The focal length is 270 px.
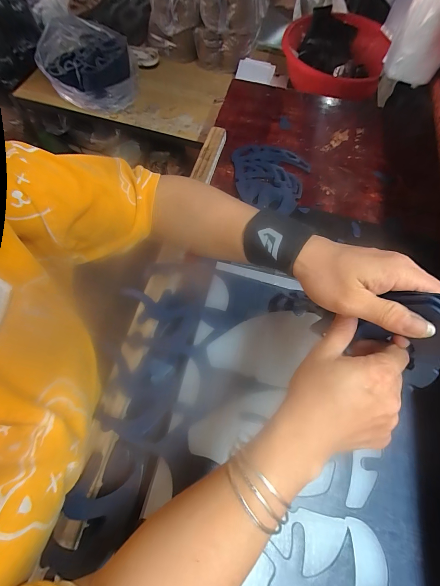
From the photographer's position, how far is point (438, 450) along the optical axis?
1.032 ft

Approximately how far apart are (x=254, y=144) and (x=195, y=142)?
0.42 meters

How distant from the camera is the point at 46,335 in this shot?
0.25m

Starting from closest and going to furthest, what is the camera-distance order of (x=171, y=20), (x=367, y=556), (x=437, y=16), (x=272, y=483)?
(x=272, y=483)
(x=367, y=556)
(x=437, y=16)
(x=171, y=20)

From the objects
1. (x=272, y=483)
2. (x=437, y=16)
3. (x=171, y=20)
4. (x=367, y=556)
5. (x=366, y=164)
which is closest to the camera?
(x=272, y=483)

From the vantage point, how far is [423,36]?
0.45m

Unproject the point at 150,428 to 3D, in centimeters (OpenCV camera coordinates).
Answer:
(-8.2, 16.0, 31.8)

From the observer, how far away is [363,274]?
7.44 inches

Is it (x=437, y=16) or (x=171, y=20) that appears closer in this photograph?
(x=437, y=16)

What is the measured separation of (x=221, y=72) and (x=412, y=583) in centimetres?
137.6

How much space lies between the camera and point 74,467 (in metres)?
0.26

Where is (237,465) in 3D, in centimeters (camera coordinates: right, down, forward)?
(1.3, 12.5, 19.6)

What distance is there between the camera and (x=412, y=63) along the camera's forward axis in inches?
19.16

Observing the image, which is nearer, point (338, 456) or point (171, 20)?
point (338, 456)

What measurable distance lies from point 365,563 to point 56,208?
1.501 feet

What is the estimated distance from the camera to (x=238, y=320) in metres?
0.38

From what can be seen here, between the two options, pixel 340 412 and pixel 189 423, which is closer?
pixel 340 412

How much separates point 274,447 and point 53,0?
5.678 ft

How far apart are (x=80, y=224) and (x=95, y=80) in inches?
35.66

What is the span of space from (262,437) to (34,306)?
22.0cm

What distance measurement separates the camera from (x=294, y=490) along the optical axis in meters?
0.19

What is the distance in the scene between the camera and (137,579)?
171 mm

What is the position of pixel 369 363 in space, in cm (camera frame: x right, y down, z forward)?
(10.9, 5.2, 19.7)
